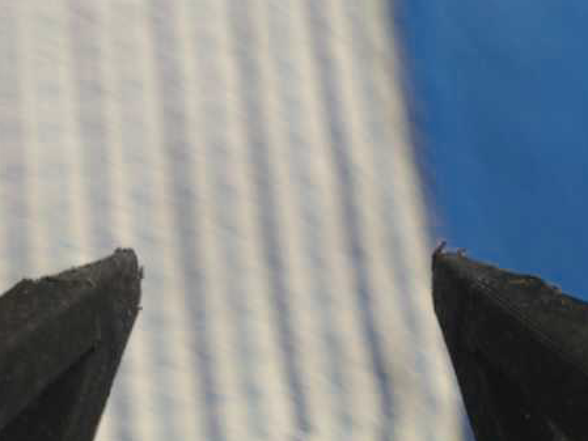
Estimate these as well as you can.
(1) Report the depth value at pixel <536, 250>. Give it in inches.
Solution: 10.9 in.
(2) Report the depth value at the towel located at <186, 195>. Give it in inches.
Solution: 10.5 in.
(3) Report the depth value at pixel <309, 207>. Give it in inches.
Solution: 10.6 in.
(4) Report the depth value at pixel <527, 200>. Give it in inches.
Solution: 11.0 in.
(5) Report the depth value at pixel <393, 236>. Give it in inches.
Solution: 10.7 in.
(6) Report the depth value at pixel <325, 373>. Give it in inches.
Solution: 10.3 in.
